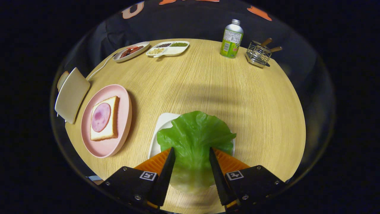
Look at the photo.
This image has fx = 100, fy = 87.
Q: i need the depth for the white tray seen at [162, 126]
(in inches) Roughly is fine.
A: 7 in
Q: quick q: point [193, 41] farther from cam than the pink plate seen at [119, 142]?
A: Yes
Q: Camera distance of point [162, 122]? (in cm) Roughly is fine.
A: 17 cm
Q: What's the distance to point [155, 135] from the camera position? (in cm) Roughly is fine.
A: 16 cm
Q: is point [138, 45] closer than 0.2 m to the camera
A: No
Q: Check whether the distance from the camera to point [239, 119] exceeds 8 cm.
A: Yes
